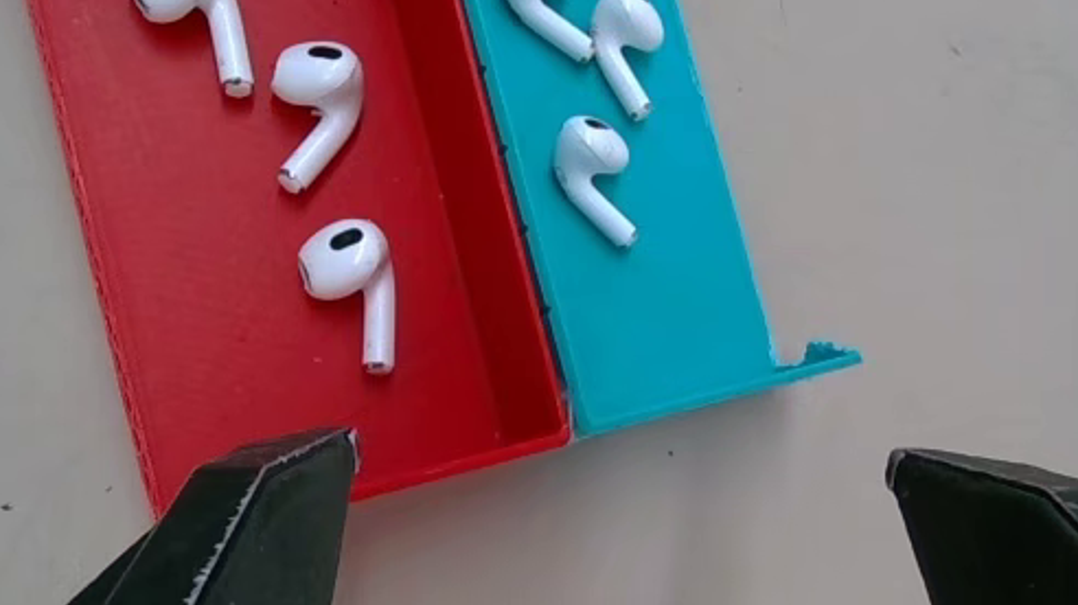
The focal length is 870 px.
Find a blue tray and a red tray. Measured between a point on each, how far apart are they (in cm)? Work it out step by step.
Blue tray: pixel (658, 325), depth: about 20.8 cm
Red tray: pixel (231, 358), depth: about 16.8 cm
Difference across the image: about 8.8 cm
Depth difference = 20.8 - 16.8 = 4.0 cm
Total distance = sqrt(difference across the image^2 + depth difference^2) = sqrt(8.8^2 + 4.0^2) = 9.7 cm
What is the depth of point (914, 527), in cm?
9.9
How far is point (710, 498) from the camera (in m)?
0.208
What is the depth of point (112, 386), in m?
0.161
